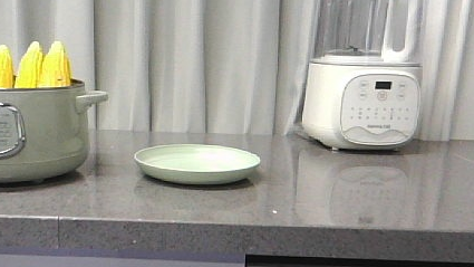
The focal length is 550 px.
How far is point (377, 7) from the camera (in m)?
1.142
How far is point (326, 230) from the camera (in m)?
0.659
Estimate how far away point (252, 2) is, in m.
1.184
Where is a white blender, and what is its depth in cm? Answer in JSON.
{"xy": [361, 104], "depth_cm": 105.4}
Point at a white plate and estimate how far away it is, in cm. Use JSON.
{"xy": [163, 156], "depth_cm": 93.7}
